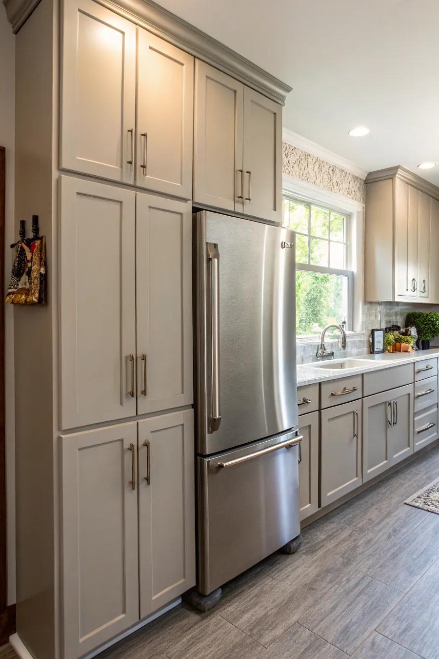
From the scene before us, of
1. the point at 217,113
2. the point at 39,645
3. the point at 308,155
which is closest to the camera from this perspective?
the point at 39,645

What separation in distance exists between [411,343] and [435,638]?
2.99m

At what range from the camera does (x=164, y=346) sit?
1893 mm

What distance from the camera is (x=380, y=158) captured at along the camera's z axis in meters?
3.72

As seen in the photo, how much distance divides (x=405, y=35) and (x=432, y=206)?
2.92 metres

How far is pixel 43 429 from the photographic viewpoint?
1644mm

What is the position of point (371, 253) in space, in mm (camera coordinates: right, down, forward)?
(1435, -716, 4080)

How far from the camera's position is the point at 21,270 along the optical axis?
1674mm

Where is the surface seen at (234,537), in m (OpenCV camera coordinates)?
(0.07, 0.99, 2.13)

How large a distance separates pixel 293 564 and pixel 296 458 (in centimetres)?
54

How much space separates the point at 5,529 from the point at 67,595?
1.46 feet

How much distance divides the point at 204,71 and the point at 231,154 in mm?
394

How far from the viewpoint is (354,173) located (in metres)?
3.96

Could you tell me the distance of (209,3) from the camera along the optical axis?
5.91ft

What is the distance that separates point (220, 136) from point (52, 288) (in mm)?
1137

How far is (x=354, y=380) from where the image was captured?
297 centimetres

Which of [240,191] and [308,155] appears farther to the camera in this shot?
[308,155]

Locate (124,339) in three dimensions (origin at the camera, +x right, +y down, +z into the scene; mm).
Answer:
(-374, 40, 1745)

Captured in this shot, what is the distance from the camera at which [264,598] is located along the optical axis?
2.12 metres

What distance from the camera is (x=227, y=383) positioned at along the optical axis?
207 cm

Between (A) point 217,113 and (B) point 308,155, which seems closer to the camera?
(A) point 217,113

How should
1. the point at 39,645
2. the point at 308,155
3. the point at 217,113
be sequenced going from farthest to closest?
the point at 308,155 → the point at 217,113 → the point at 39,645
